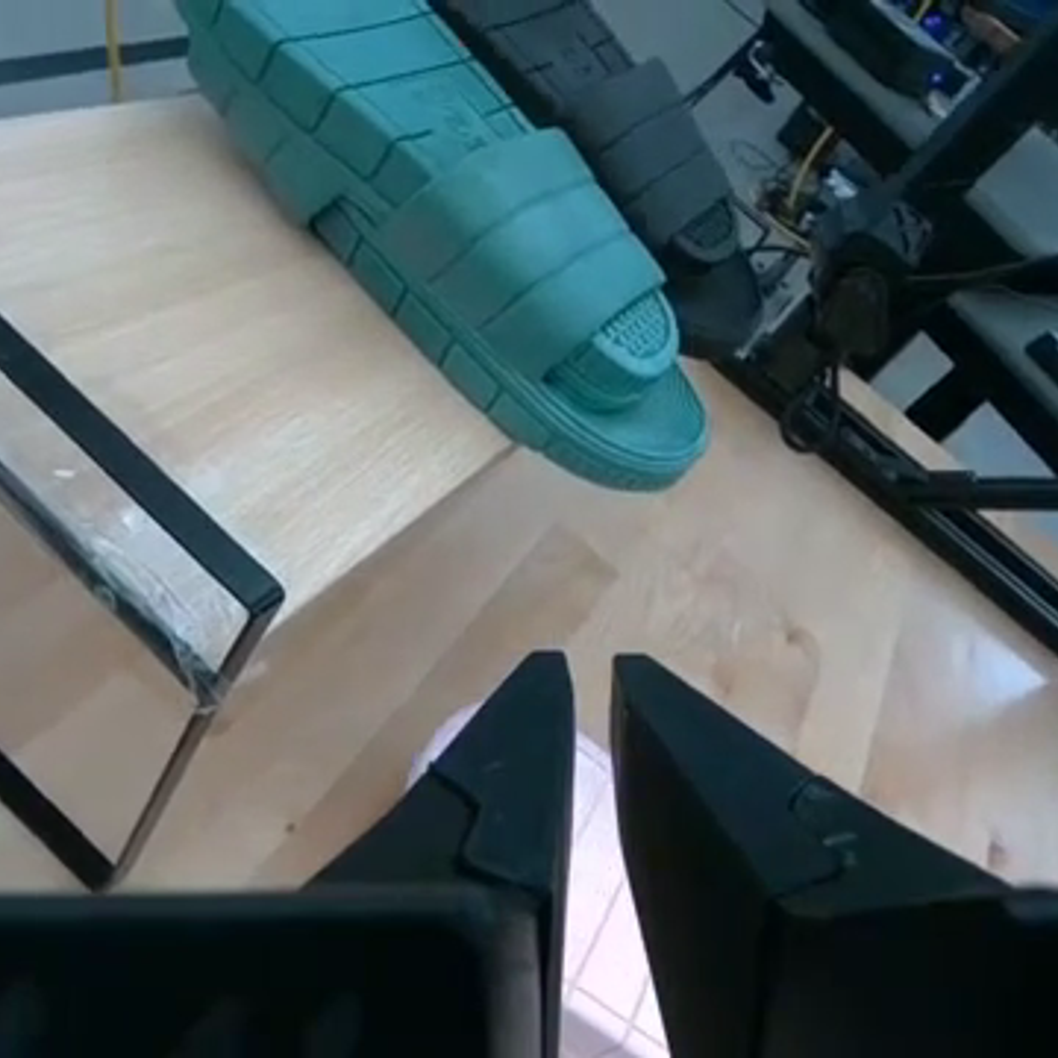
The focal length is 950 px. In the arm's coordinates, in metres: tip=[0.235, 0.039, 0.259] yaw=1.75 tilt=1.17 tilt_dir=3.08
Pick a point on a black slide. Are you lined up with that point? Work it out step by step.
Black slide: pixel (595, 92)
Spot straight below the gripper: below the image
Offset right in the image ≈ 0.054 m
Offset up in the image ≈ 0.349 m
Image right, in the arm's axes = (cos(yaw), sin(yaw)) = (cos(1.75), sin(1.75)) = (-0.178, 0.984)
Image up, in the arm's axes = (-sin(yaw), cos(yaw)) = (-0.984, -0.178)
Move = offset right * image right + offset up * image up = 0.054 * (-0.178, 0.984) + 0.349 * (-0.984, -0.178) = (-0.353, -0.009) m
Target = tip + move = (0.235, 0.039) + (-0.353, -0.009) = (-0.118, 0.030) m
Length of the move = sqrt((-0.353)^2 + (-0.009)^2) = 0.353 m
Lined up (within 0.02 m)? 0.353 >= 0.02, so no
